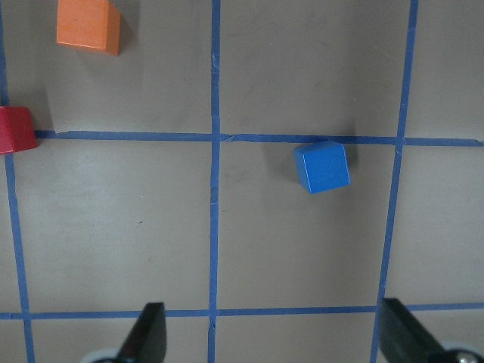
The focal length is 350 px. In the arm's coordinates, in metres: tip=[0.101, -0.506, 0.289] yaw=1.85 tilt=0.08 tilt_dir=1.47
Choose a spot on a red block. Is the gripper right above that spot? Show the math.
Red block: at (17, 136)
Where the gripper would land: (235, 194)
Error right in the picture: about -0.236 m
Error up in the picture: about 0.079 m
Picture right, in the arm's axes = (cos(yaw), sin(yaw)) = (cos(1.85), sin(1.85)) = (-0.276, 0.961)
Picture up, in the arm's axes = (-sin(yaw), cos(yaw)) = (-0.961, -0.276)
Move = error right * picture right + error up * picture up = -0.236 * (-0.276, 0.961) + 0.079 * (-0.961, -0.276) = (-0.011, -0.249) m
Target = tip + move = (0.101, -0.506) + (-0.011, -0.249) = (0.090, -0.755) m
Distance to move = sqrt((-0.011)^2 + (-0.249)^2) = 0.249 m
Lined up (within 0.02 m)? 0.249 >= 0.02, so no
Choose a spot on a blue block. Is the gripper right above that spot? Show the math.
Blue block: at (321, 162)
Where the gripper would land: (235, 194)
Error right in the picture: about 0.095 m
Error up in the picture: about 0.042 m
Picture right, in the arm's axes = (cos(yaw), sin(yaw)) = (cos(1.85), sin(1.85)) = (-0.276, 0.961)
Picture up, in the arm's axes = (-sin(yaw), cos(yaw)) = (-0.961, -0.276)
Move = error right * picture right + error up * picture up = 0.095 * (-0.276, 0.961) + 0.042 * (-0.961, -0.276) = (-0.067, 0.080) m
Target = tip + move = (0.101, -0.506) + (-0.067, 0.080) = (0.034, -0.426) m
Distance to move = sqrt((-0.067)^2 + 0.080^2) = 0.104 m
Lined up (within 0.02 m)? 0.104 >= 0.02, so no
